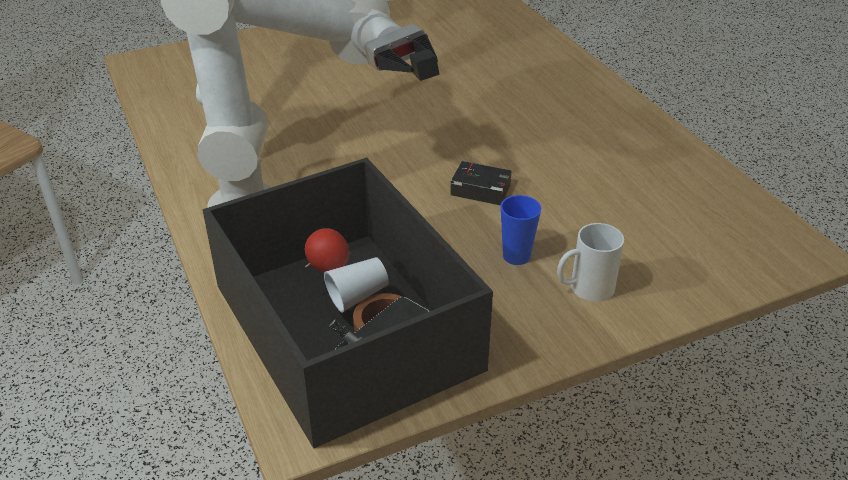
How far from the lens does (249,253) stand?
1.53 m

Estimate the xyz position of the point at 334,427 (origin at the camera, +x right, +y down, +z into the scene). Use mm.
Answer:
(-129, 270, 1274)

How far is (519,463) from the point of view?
2030 mm

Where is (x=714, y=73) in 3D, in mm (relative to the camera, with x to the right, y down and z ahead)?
(1132, -649, 3450)

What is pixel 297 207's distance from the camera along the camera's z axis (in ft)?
5.00

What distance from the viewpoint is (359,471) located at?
79.25 inches

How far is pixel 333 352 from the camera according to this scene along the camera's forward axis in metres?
1.19

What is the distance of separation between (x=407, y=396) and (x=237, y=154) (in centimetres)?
53.4

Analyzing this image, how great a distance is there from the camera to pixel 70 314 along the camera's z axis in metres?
2.41

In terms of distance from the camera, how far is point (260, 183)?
163.9 cm

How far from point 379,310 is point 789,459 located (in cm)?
115.1

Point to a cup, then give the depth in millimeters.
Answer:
[355,282], 1416 millimeters

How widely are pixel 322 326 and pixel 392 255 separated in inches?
7.58

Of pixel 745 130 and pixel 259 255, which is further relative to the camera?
pixel 745 130

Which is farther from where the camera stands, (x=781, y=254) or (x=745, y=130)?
(x=745, y=130)

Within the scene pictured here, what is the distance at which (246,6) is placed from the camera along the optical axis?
1.43m

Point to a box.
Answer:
[480, 183]

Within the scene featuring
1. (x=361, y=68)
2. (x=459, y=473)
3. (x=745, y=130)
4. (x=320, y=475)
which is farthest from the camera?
(x=745, y=130)

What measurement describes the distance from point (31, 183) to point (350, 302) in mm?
1887
